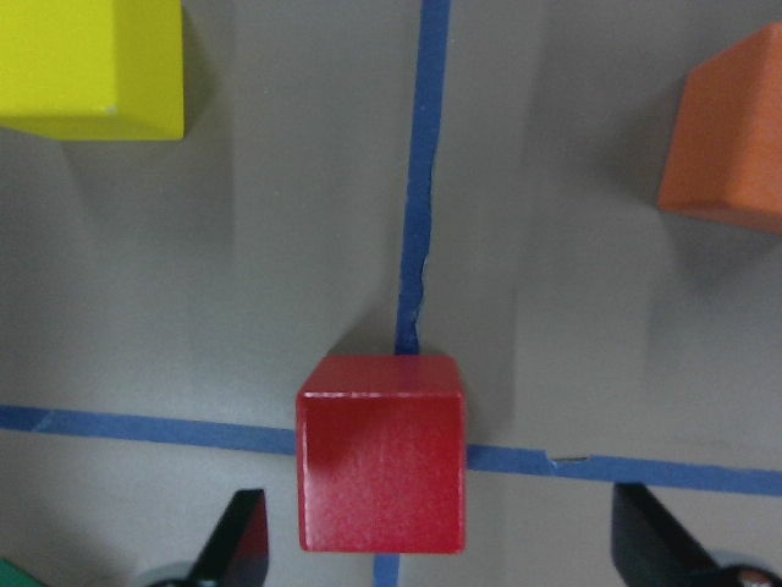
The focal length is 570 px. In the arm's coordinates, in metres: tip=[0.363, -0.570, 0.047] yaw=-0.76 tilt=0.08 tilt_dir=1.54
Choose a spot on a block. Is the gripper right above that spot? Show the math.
Block: at (381, 454)
Going straight down, the gripper lands at: (435, 488)
Error right in the image ≈ -0.015 m
Error up in the image ≈ 0.010 m
Image right, in the arm's axes = (cos(yaw), sin(yaw)) = (cos(-0.76), sin(-0.76)) = (0.725, -0.689)
Image up, in the arm's axes = (-sin(yaw), cos(yaw)) = (0.689, 0.725)
Move = error right × image right + error up × image up = -0.015 × (0.725, -0.689) + 0.010 × (0.689, 0.725) = (-0.004, 0.018) m
Goal = tip + move = (0.363, -0.570) + (-0.004, 0.018) = (0.359, -0.552) m
Length of the move = √((-0.004)² + 0.018²) = 0.018 m
Lined up (within 0.02 m)? 0.018 < 0.02, so yes
